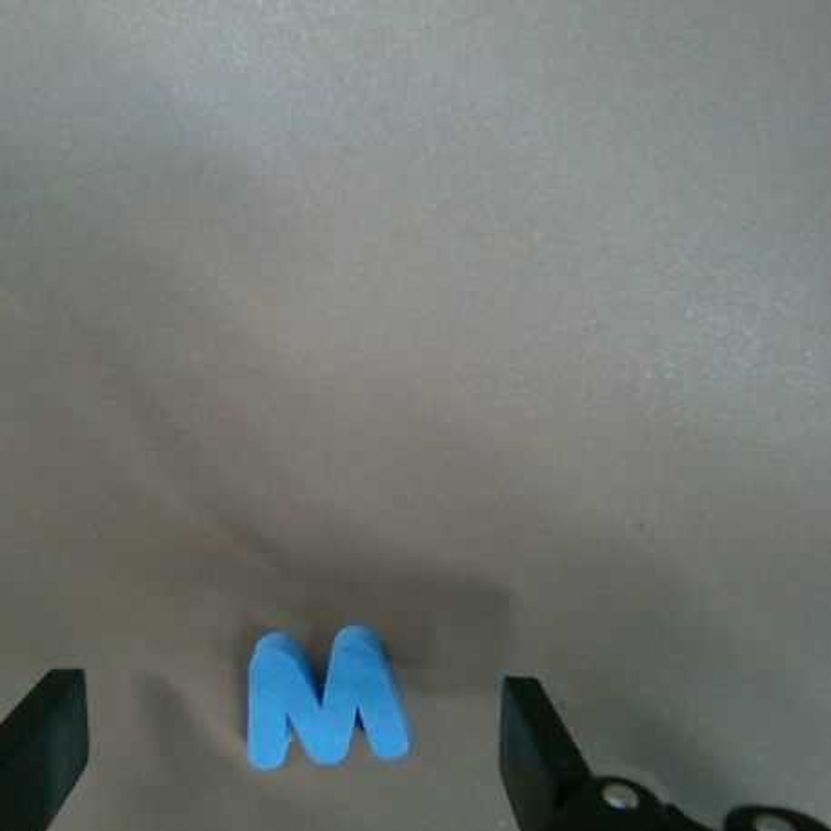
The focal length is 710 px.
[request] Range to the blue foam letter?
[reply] About 163 millimetres.
